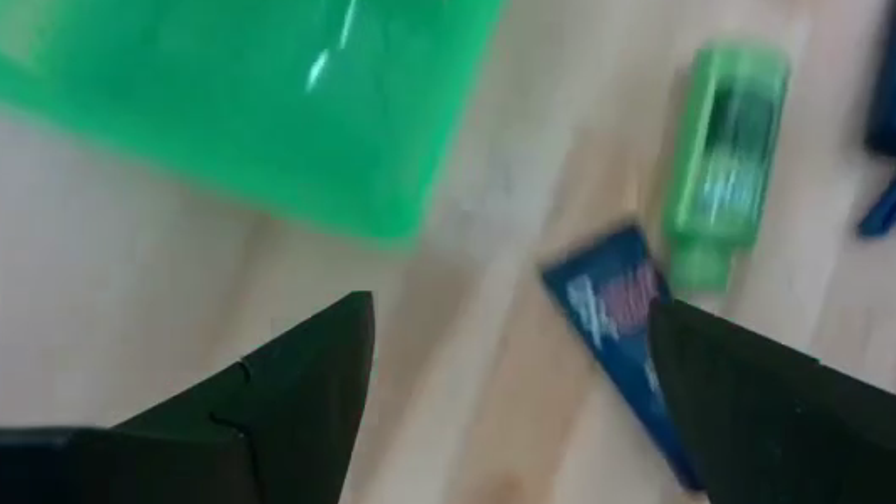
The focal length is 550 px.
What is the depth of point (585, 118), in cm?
22.2
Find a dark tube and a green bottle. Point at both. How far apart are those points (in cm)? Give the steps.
Dark tube: pixel (619, 318), depth ≈ 20.8 cm
Green bottle: pixel (728, 150), depth ≈ 20.4 cm
Gap in the image plane ≈ 7.5 cm
Depth gap = 20.8 − 20.4 = 0.4 cm
Distance = √(gap in the image plane² + depth gap²) = √(7.5² + 0.4²) = 7.5 cm
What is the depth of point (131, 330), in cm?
18.9
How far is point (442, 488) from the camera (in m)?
0.206
